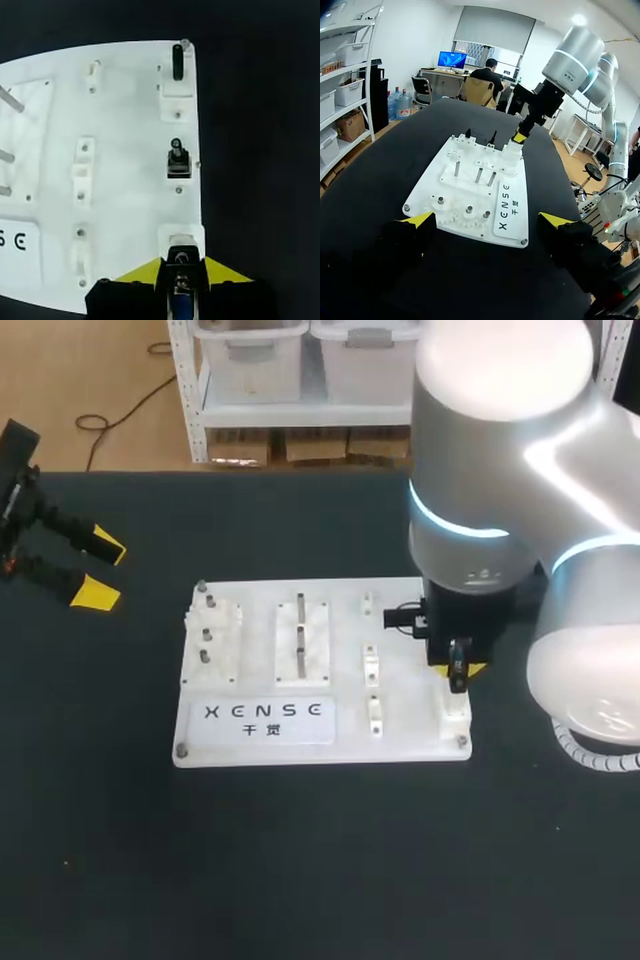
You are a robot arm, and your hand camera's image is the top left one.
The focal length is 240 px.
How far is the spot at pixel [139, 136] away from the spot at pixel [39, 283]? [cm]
15.5 cm
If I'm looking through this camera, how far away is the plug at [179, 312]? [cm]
9.0 cm
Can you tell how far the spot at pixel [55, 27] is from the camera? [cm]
24.5 cm
